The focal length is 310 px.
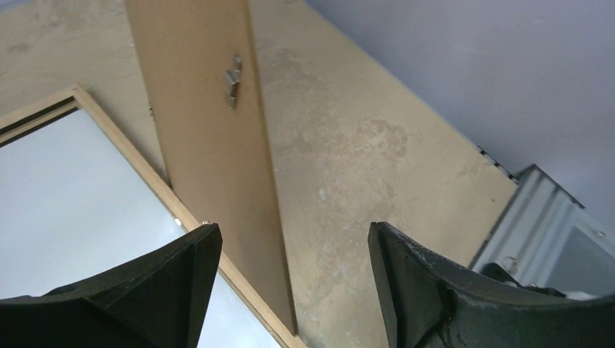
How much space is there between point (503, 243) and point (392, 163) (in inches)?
7.55

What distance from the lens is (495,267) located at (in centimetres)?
41.3

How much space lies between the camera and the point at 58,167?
14.19 inches

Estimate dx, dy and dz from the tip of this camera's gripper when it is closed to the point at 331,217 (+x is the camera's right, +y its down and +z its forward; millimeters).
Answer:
(32, 27, 257)

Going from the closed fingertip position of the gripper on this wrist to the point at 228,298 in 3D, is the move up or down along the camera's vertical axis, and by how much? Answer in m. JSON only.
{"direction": "down", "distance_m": 0.109}

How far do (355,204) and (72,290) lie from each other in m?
0.366

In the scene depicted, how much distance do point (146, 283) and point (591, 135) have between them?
54.3 centimetres

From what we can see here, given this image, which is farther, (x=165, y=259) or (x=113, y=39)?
(x=113, y=39)

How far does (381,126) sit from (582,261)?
0.350m

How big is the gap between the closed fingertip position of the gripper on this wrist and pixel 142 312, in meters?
0.078

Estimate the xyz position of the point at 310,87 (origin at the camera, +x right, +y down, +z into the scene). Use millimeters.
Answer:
(-3, -139, 485)

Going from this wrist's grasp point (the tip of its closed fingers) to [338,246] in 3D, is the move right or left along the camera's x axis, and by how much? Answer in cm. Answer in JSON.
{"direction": "right", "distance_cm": 4.1}

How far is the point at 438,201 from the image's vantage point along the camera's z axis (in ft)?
1.470

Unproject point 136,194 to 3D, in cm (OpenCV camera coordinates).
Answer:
(-20.8, 2.1, 36.7)

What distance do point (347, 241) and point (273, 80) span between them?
0.862 ft

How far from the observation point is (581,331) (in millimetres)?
41

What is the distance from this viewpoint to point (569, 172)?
46.9 centimetres

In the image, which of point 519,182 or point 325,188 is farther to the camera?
point 519,182

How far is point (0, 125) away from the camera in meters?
0.358

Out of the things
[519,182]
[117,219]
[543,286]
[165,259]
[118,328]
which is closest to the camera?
[118,328]

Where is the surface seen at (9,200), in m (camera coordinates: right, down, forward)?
(-0.330, 0.026, 0.336)

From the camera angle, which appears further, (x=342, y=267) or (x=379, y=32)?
(x=379, y=32)

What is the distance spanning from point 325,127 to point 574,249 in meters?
0.408

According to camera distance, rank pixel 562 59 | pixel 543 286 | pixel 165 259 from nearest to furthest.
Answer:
1. pixel 165 259
2. pixel 562 59
3. pixel 543 286

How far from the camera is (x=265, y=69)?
481 millimetres

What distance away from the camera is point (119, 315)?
0.231ft

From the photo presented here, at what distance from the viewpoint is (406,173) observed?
1.499 ft
